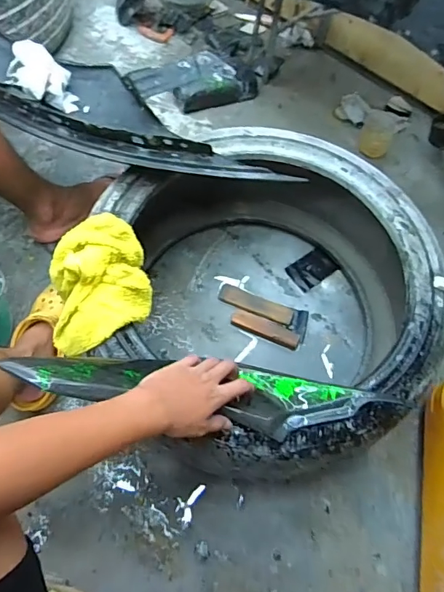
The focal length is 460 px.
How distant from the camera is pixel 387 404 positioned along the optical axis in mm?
618

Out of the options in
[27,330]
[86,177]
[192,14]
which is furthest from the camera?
[192,14]

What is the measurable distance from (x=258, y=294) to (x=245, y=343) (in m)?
0.118

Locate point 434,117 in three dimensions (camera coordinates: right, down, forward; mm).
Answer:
(539, -453, 1172)

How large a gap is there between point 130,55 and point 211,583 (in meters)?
1.238

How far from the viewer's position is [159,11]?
1337mm

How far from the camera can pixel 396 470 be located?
81.2cm

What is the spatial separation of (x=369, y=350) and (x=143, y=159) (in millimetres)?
538

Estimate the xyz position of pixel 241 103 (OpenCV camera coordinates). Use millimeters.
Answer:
(50, -498, 1187)

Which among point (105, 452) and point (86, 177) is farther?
point (86, 177)

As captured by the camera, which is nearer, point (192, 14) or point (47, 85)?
point (47, 85)

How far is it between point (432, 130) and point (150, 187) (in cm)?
80.2

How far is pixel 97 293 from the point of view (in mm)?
637

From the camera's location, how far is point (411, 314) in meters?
0.697

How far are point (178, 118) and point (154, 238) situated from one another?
14.77 inches

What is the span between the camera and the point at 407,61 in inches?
46.98

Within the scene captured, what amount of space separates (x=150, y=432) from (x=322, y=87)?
1.114 m

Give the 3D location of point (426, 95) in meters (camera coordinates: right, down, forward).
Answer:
(0.535, -0.525, 1.208)

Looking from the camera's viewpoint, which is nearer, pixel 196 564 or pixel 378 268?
pixel 196 564

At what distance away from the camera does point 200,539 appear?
0.732 metres

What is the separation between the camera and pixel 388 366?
65.5 centimetres

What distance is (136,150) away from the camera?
2.382 feet

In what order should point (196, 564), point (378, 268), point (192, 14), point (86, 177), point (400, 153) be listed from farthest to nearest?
1. point (192, 14)
2. point (400, 153)
3. point (86, 177)
4. point (378, 268)
5. point (196, 564)
